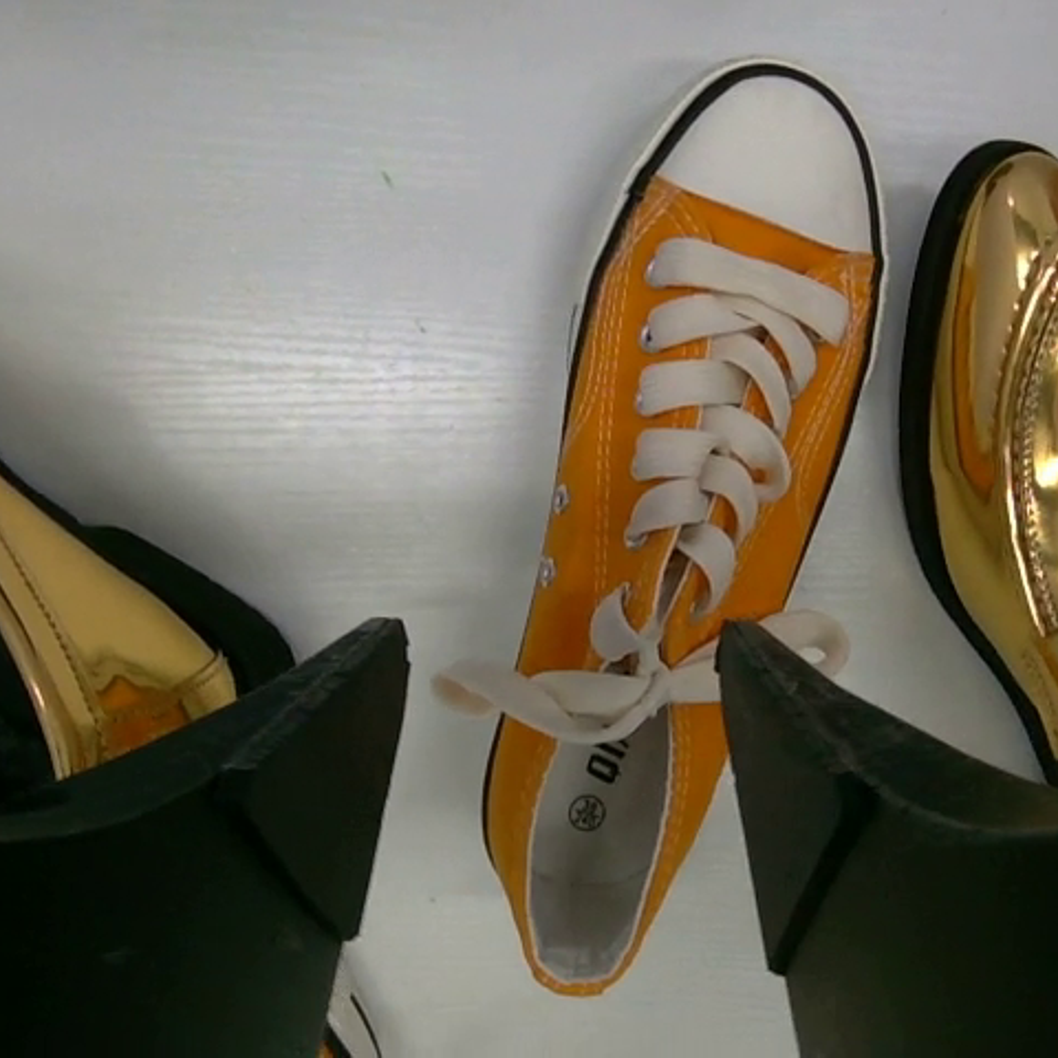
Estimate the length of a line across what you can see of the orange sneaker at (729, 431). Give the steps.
Real size: about 23.1 cm
Edge pixels: (529, 960), (850, 115)
Size in pixels = sqrt((850 - 529)^2 + (960 - 115)^2) = 904 px
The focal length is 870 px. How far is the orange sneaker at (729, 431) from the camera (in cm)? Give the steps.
Distance = focal length * real size / size in pixels = 870 * 23.1 / 904 = 22.2 cm
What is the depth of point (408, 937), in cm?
27.9
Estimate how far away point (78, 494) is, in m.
0.256
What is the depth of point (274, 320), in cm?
25.6
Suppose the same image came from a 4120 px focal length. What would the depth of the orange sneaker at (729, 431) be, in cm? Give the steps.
Distance = focal length * real size / size in pixels = 4120 * 23.1 / 904 = 105.3 cm
